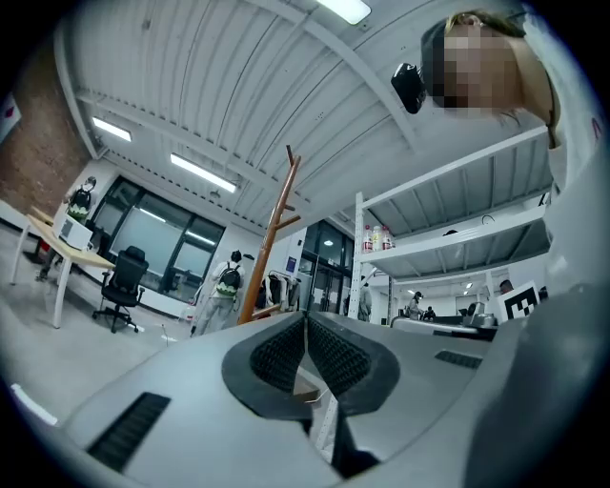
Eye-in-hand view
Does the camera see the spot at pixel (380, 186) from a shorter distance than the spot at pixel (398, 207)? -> No.
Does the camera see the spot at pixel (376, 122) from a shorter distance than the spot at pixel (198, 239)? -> Yes.
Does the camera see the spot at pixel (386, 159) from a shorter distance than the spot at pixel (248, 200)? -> Yes.
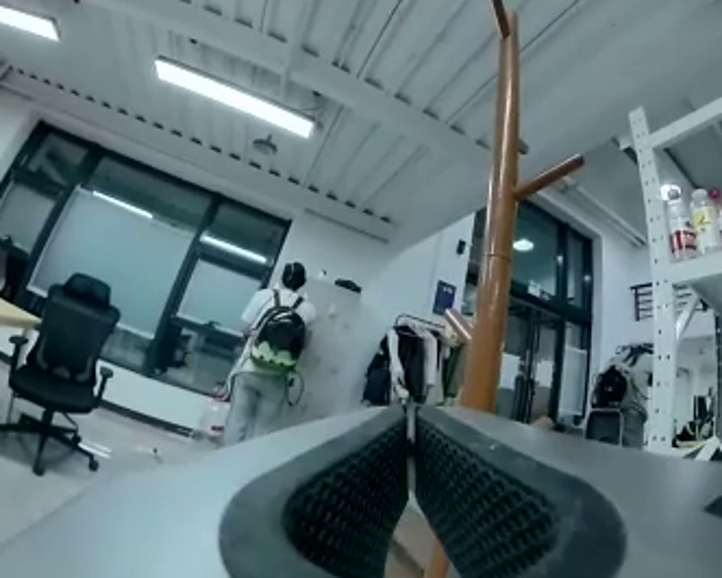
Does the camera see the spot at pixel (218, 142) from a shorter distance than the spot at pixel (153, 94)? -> No.
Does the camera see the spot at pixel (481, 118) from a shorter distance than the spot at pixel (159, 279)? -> Yes.
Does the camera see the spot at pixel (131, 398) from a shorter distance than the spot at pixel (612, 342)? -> Yes.
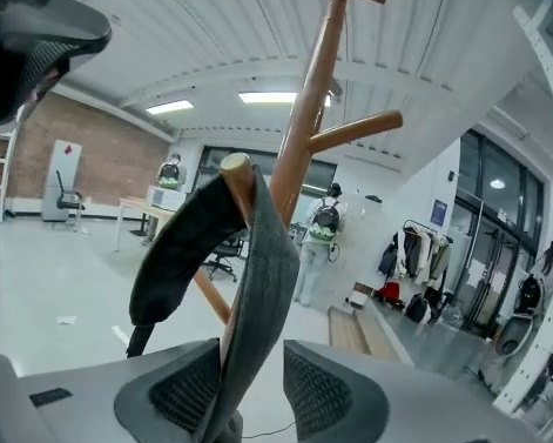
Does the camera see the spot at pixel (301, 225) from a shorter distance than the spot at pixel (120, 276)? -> No.
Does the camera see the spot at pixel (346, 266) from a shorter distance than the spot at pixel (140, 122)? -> Yes.
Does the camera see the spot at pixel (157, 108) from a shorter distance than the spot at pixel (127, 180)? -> Yes.
